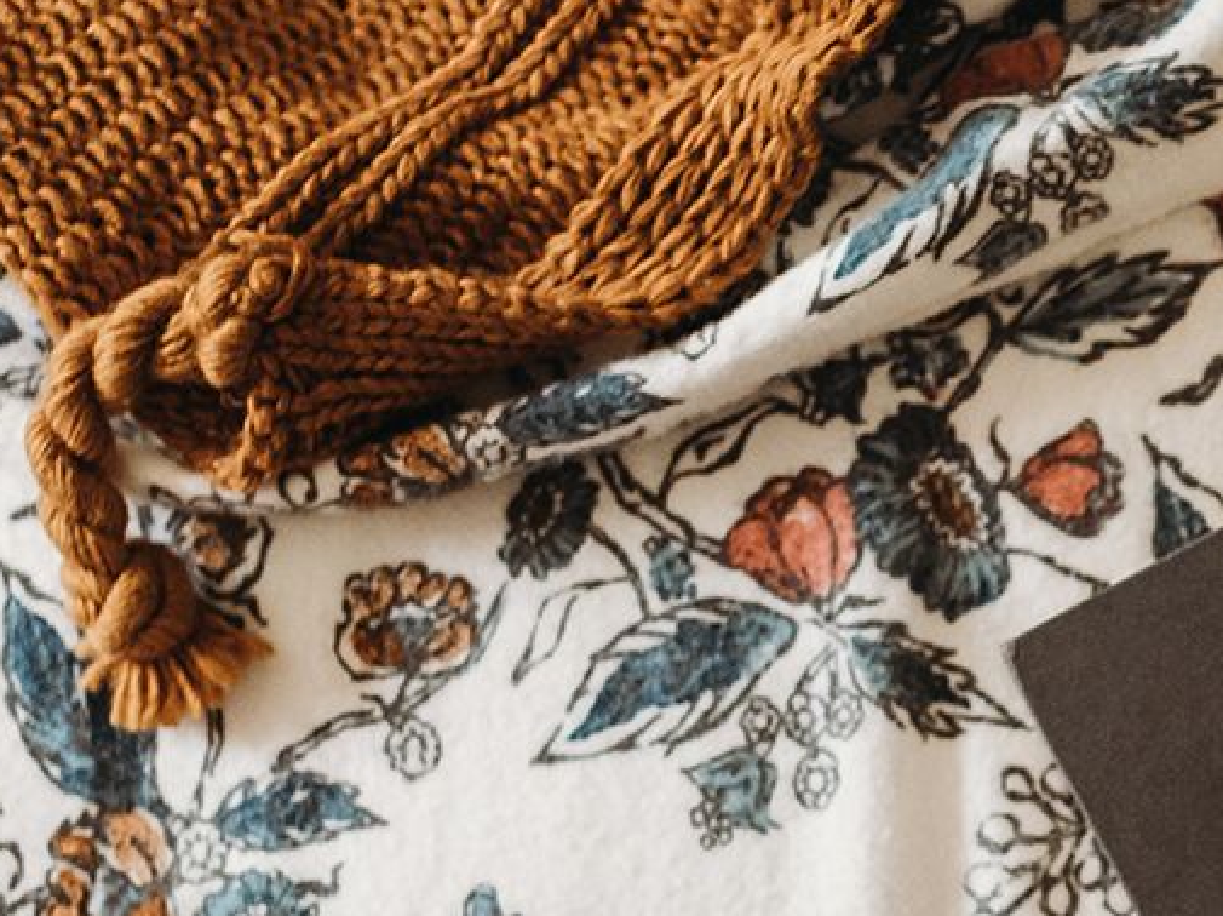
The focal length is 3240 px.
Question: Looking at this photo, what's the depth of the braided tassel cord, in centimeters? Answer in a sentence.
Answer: It's roughly 67.0 centimeters from the lens.

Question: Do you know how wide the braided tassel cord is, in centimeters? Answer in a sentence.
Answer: That'd be about 2.3 centimeters.

